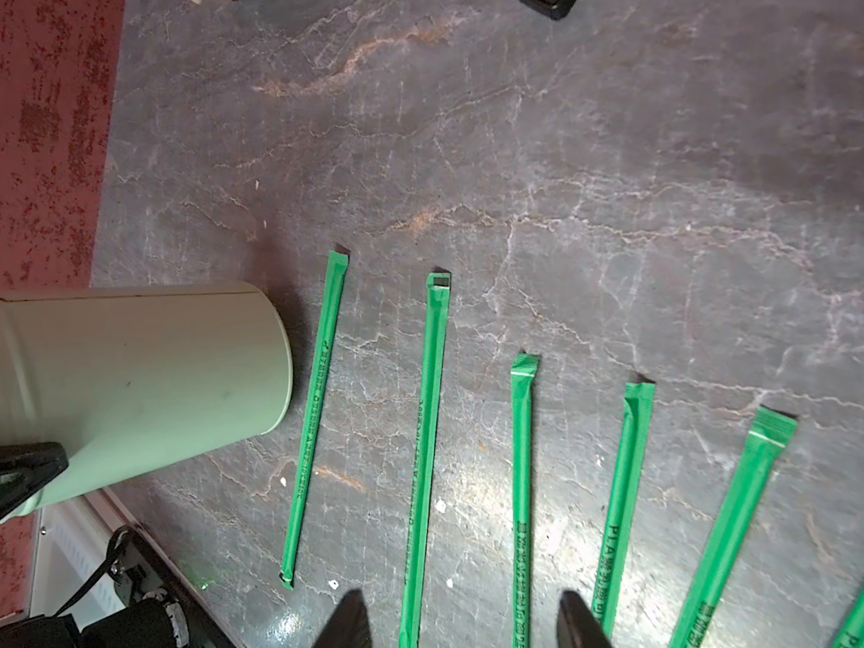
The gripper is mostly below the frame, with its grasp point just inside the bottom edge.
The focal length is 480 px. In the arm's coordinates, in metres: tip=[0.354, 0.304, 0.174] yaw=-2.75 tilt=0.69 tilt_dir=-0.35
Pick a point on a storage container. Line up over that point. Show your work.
Storage container: pixel (126, 385)
Spot straight below the gripper: (639, 459)
Gap right in the image ≈ -0.228 m
Gap up in the image ≈ 0.030 m
Image right, in the arm's axes = (cos(yaw), sin(yaw)) = (cos(-2.75), sin(-2.75)) = (-0.924, -0.382)
Image up, in the arm's axes = (-sin(yaw), cos(yaw)) = (0.382, -0.924)
Move = gap right × image right + gap up × image up = -0.228 × (-0.924, -0.382) + 0.030 × (0.382, -0.924) = (0.222, 0.059) m
Target = tip + move = (0.354, 0.304) + (0.222, 0.059) = (0.576, 0.363) m
Distance to move = √(0.222² + 0.059²) = 0.230 m
Already lined up (within 0.02 m)? 0.230 ≥ 0.02, so no
